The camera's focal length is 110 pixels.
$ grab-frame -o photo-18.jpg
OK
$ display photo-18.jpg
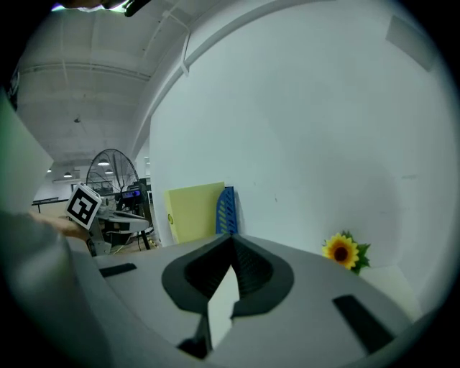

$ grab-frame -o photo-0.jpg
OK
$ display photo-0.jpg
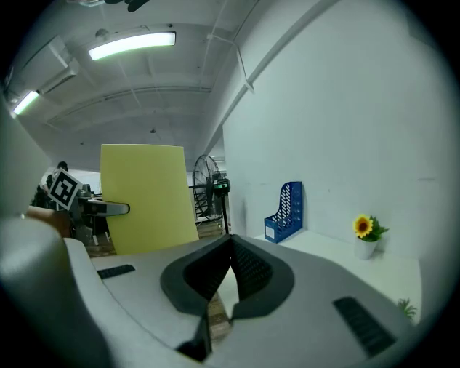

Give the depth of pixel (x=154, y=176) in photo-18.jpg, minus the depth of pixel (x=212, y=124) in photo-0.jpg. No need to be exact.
-1131 millimetres

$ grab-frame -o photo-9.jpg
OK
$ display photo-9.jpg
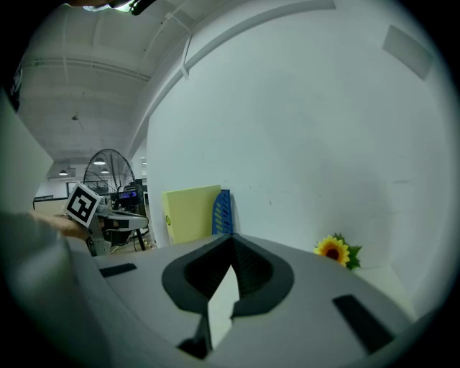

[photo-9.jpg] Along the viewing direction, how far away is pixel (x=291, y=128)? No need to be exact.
about 318 millimetres

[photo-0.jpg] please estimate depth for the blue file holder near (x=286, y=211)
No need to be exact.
about 629 millimetres

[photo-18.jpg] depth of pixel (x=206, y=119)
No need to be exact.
about 533 millimetres

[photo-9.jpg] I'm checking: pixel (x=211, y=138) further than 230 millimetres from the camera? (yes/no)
yes

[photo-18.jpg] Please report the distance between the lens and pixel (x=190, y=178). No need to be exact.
about 653 millimetres

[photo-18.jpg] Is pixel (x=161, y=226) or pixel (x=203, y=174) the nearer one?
pixel (x=203, y=174)

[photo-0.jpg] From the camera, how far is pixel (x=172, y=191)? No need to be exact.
about 295 millimetres

